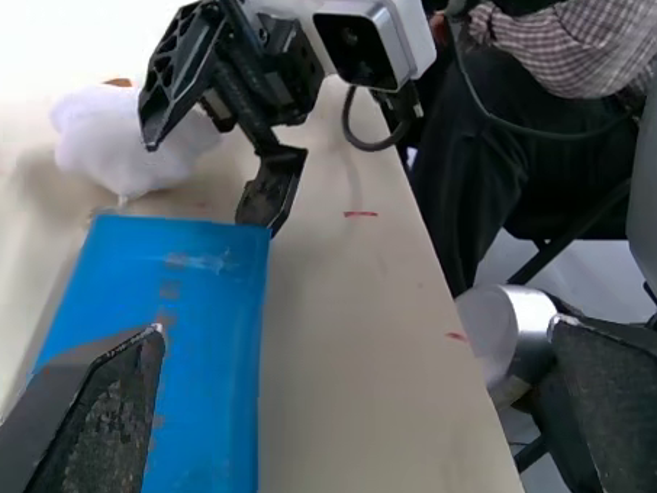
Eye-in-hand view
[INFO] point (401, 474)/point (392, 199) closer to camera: point (401, 474)
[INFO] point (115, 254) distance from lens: 25 centimeters
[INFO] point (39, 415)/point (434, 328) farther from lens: point (434, 328)
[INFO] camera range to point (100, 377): 7 centimeters
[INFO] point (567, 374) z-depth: 10 centimeters
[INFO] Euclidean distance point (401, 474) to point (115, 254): 15 centimeters
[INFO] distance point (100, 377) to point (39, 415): 1 centimeter
